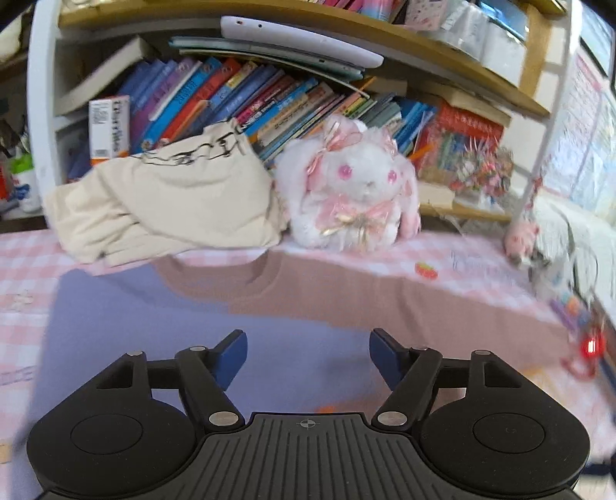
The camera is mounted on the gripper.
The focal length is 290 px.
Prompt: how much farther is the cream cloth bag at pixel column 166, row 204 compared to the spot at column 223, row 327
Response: Just about 83mm.

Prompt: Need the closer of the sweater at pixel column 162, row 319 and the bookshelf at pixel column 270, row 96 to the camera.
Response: The sweater.

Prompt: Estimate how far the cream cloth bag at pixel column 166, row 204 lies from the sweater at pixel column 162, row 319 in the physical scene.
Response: That's roughly 166mm.

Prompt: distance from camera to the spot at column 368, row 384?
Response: Estimated at 226mm.

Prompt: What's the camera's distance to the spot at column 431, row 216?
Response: 514mm.

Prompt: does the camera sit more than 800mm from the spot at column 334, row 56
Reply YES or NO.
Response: NO.

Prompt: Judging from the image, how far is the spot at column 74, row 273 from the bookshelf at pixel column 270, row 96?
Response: 363mm or so.

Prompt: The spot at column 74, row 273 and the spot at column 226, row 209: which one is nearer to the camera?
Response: Closer: the spot at column 74, row 273

